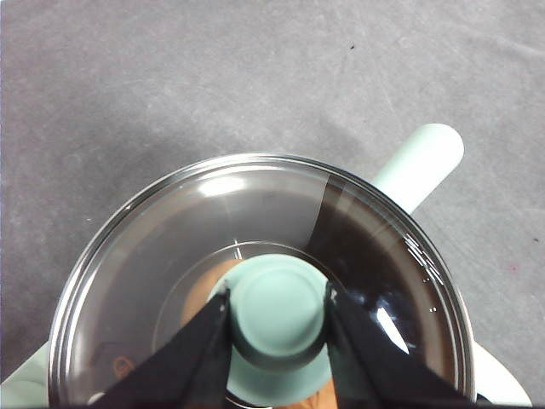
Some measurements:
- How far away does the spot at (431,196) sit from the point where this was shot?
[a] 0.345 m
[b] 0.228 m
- [a] 0.345 m
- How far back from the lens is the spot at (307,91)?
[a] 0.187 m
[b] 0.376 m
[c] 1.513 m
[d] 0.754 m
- [b] 0.376 m
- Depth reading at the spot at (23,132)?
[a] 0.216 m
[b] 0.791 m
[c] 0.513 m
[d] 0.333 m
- [d] 0.333 m
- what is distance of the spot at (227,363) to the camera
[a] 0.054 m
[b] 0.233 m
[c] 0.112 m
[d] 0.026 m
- [c] 0.112 m
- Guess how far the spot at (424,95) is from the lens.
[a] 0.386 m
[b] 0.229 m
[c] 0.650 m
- [a] 0.386 m
